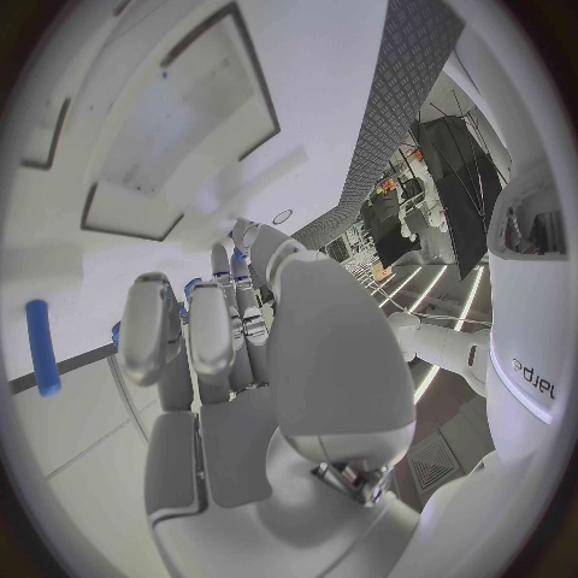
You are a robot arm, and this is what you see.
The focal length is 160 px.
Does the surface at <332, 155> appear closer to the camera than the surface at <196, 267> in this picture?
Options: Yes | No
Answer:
Yes
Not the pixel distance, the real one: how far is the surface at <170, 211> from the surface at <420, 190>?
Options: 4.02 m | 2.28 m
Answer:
2.28 m
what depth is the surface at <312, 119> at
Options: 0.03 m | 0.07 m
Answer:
0.07 m
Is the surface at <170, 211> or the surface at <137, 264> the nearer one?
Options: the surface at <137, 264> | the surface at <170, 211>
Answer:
the surface at <170, 211>
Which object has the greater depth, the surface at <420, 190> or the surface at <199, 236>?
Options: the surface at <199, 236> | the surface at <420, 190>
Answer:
the surface at <420, 190>
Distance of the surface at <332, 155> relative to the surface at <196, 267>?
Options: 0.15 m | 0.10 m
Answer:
0.15 m
